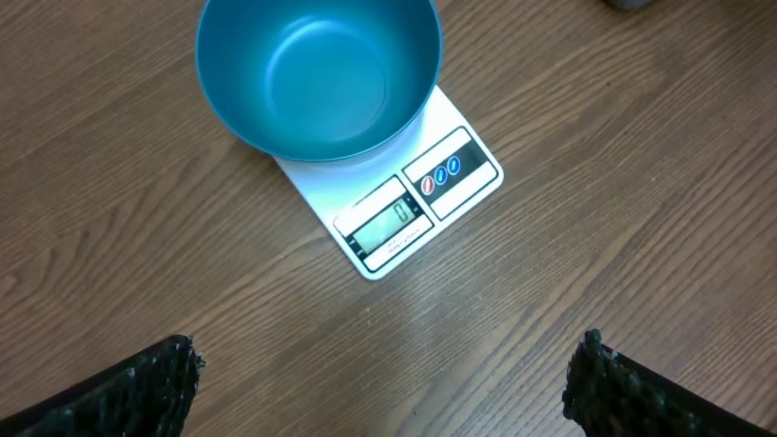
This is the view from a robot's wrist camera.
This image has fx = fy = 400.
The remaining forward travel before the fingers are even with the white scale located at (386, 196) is 24.0 centimetres.
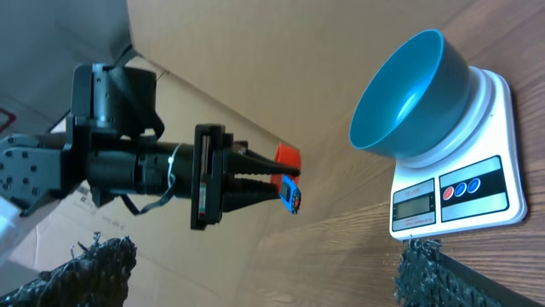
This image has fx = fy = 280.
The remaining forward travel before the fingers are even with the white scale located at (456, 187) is 17.9 centimetres.
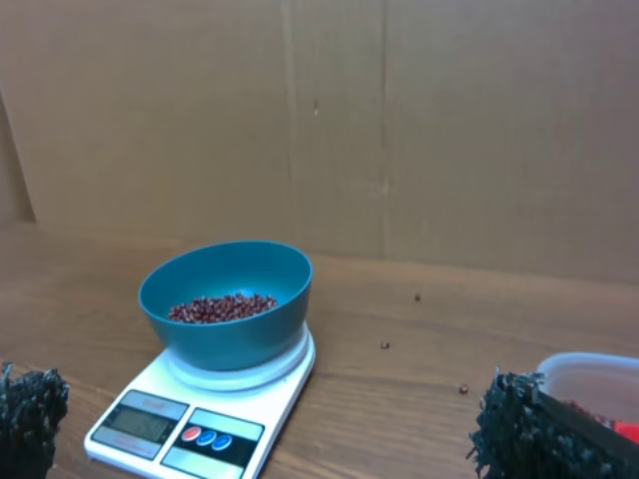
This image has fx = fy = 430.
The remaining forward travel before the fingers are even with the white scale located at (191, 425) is 19.0 centimetres.
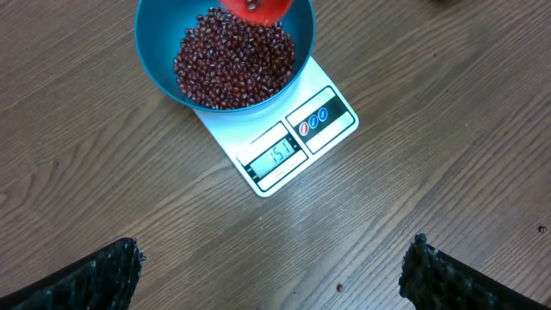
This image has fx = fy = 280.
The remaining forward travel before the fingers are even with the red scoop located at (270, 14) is 16.2 centimetres.
